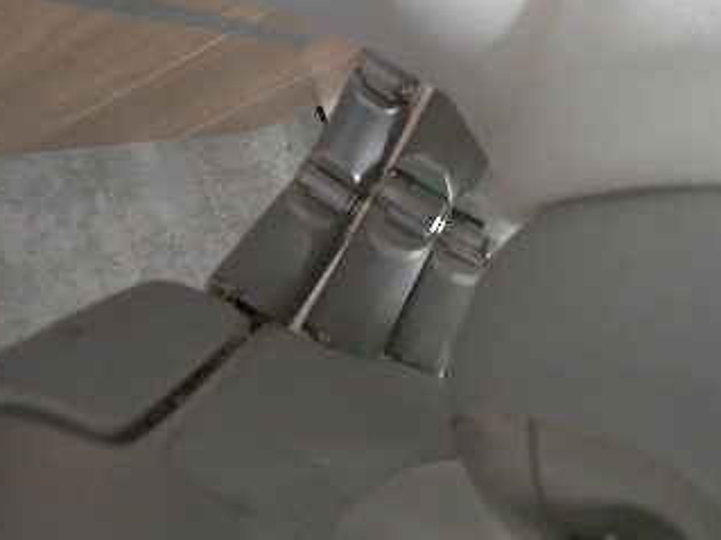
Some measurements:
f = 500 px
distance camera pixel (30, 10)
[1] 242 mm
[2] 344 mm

1

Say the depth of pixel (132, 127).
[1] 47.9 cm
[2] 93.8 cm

1

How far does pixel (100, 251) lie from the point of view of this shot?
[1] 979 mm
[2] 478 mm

2

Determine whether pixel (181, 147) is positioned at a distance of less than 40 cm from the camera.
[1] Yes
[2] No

2

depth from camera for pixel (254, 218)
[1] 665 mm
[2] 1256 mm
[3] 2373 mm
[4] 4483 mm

1

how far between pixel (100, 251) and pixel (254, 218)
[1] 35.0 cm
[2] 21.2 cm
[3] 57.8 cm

2

